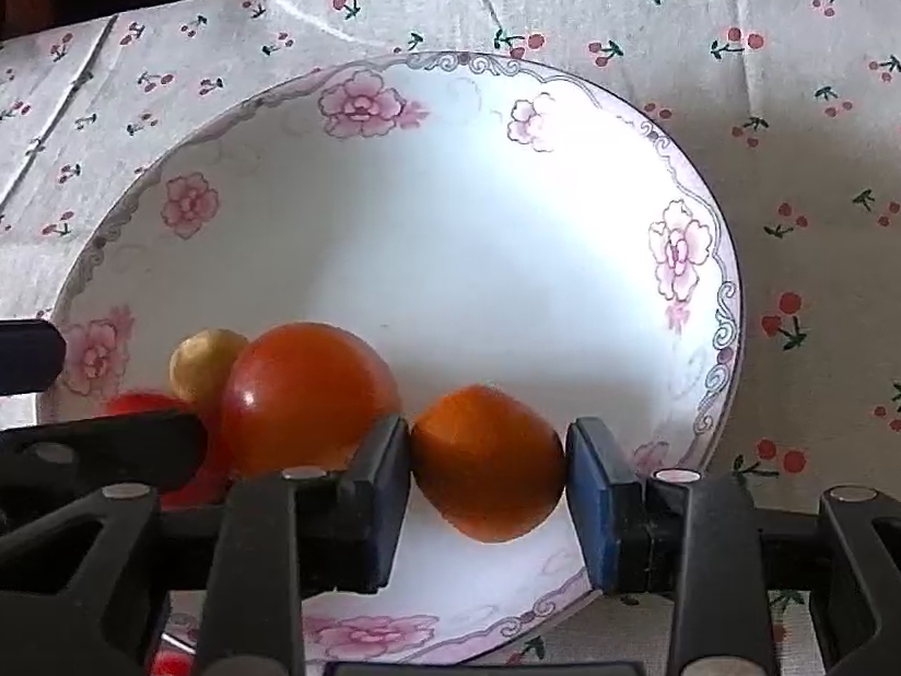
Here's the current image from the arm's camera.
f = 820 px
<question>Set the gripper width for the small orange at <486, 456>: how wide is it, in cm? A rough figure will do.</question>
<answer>Approximately 3 cm.</answer>
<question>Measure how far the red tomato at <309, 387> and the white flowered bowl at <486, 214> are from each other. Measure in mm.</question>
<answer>Approximately 87 mm.</answer>
